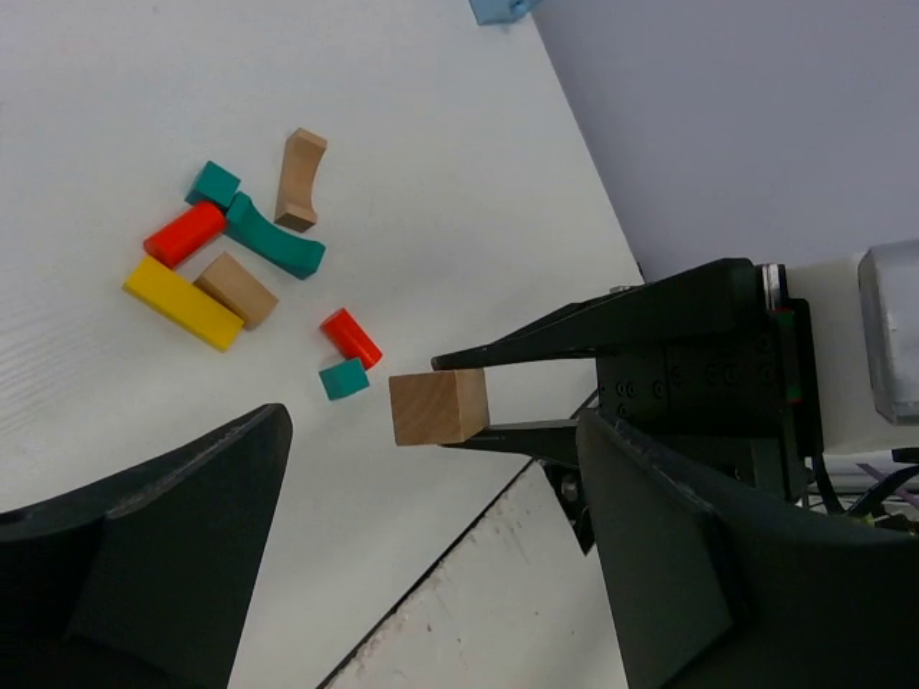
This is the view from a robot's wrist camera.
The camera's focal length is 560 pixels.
Prompt: Relative to the gripper in the camera image, which side does the red cylinder at (351, 338) occupy, right or left?
Response: Left

Prompt: Sorting the red cylinder at (351, 338) and the yellow bar by pixel x in ascending order, which comes first, the red cylinder at (351, 338) or the yellow bar?
Response: The yellow bar

Prompt: Which side should I shove the teal arch at (274, 237) from, right or left, so it slides out of the frame across the closer side edge?
Response: Right

Prompt: If horizontal pixel positions are counted from the image's left edge, is the small tan block at (237, 289)'s value smaller or larger than the gripper's?
Response: Smaller

Prompt: Splitting the image down the middle, would the left piece hold more or less of the yellow bar than the right piece?
Response: More

